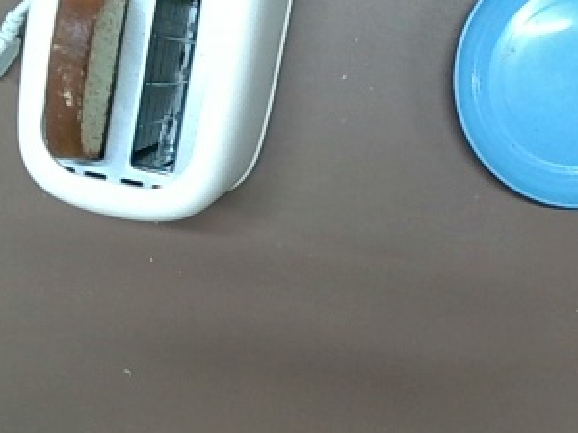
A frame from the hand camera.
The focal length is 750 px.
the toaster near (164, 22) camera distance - 45 centimeters
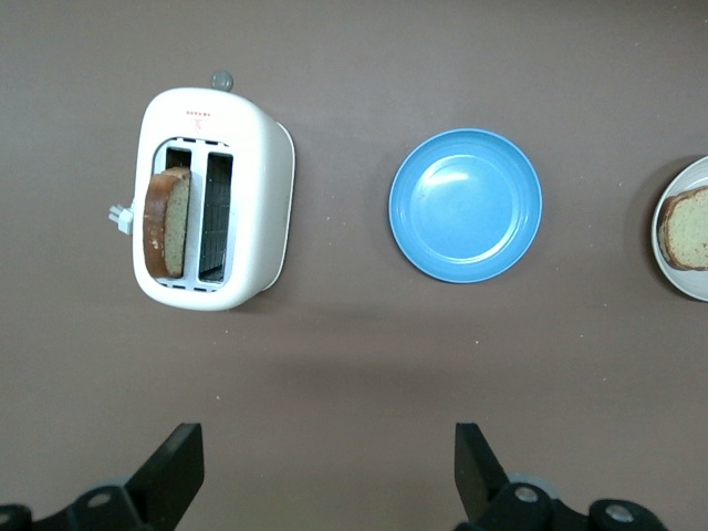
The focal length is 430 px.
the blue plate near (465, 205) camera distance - 57 centimeters
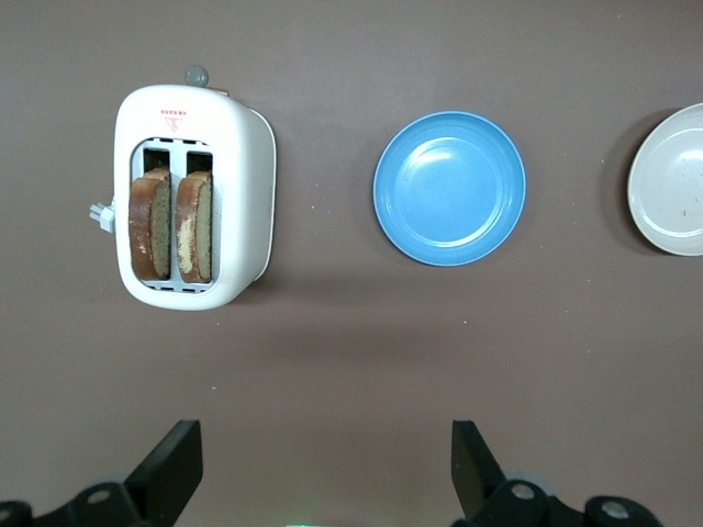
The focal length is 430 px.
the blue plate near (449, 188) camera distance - 56 centimeters
